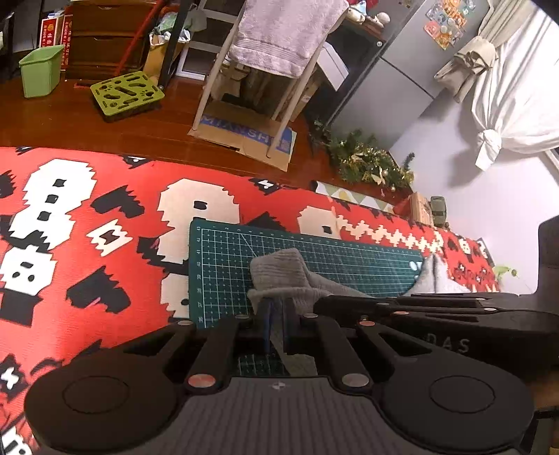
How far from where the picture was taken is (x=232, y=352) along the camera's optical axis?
0.073m

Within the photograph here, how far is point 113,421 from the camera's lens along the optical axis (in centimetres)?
3.7

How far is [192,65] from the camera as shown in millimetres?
1226

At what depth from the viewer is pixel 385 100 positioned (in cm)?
123.1

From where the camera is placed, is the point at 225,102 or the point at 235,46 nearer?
the point at 235,46

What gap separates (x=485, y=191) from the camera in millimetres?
1036

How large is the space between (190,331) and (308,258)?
0.508 ft

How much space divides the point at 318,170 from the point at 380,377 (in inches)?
49.98

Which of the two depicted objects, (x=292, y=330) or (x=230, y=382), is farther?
(x=292, y=330)

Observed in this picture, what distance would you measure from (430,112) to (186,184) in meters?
1.735

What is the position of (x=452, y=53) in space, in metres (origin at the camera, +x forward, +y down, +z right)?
(0.903, -1.055, 0.963)

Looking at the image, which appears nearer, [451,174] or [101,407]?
[101,407]

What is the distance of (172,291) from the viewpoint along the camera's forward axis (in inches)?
6.29

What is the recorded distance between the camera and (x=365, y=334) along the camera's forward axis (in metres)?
0.083

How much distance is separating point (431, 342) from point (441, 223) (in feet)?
4.358

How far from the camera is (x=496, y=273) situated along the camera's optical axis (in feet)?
3.050

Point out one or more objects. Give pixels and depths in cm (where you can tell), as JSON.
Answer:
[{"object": "towel", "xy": [287, 35], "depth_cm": 63.5}, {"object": "green bin", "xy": [40, 70]}, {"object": "green perforated basket", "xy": [128, 94], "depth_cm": 87.1}, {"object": "tinsel garland", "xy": [370, 161], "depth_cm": 137.4}, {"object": "red cloth", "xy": [87, 209], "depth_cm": 15.7}, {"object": "garment", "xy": [433, 276], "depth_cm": 29.0}]

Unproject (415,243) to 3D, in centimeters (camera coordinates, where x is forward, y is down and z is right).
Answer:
(33.4, 0.0, 19.3)
